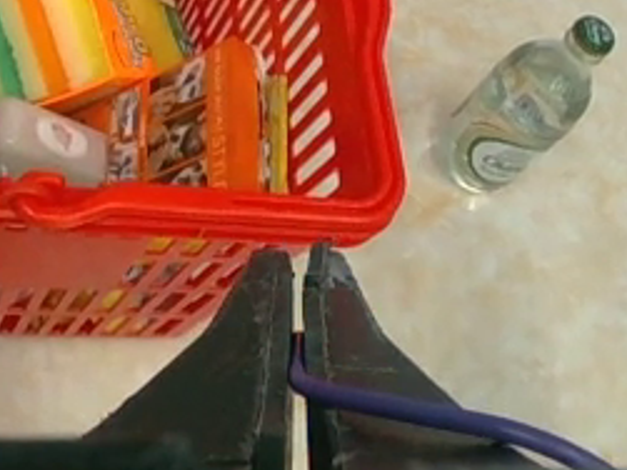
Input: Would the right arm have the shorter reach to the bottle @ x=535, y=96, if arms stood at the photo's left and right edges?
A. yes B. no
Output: A. yes
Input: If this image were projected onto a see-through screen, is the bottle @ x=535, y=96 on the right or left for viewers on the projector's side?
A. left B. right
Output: B. right
